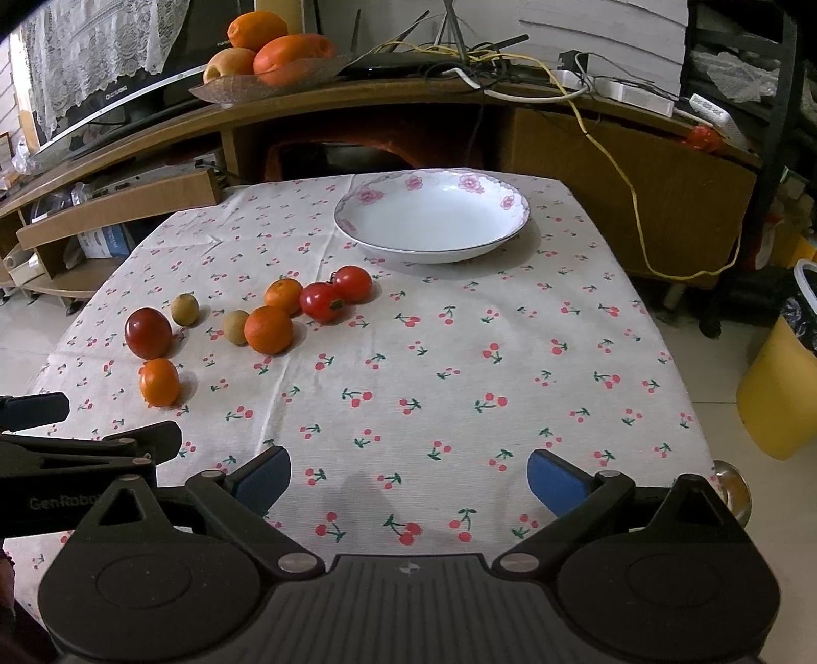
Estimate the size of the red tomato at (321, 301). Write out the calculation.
Physical size: about 2.8 cm
Opposite edges: (308, 315), (335, 288)
Apparent size = sqrt((335 - 308)^2 + (315 - 288)^2) = 38 px
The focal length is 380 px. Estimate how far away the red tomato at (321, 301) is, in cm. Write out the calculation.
Depth = focal length * physical size / apparent size = 380 * 2.8 / 38 = 28.0 cm
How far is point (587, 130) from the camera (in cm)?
40.4
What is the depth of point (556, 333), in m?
0.26
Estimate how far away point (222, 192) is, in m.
0.48
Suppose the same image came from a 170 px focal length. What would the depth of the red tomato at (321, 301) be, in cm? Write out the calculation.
Depth = focal length * physical size / apparent size = 170 * 2.8 / 38 = 12.5 cm
